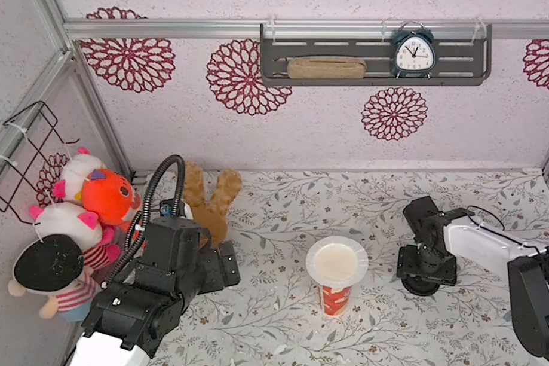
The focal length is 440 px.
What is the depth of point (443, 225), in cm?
74.2
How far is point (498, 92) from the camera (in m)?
1.103
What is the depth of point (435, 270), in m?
0.887
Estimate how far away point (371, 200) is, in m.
1.184
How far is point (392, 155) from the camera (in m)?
1.259
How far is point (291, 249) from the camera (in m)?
1.075
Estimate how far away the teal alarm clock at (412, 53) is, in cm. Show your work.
Real size ≈ 9.2 cm
Opposite edges: (412, 30), (412, 76)
Apparent size = 76 − 30 = 46 px
Depth = focal length × real size ÷ apparent size = 440 × 9.2 ÷ 46 = 88.0 cm
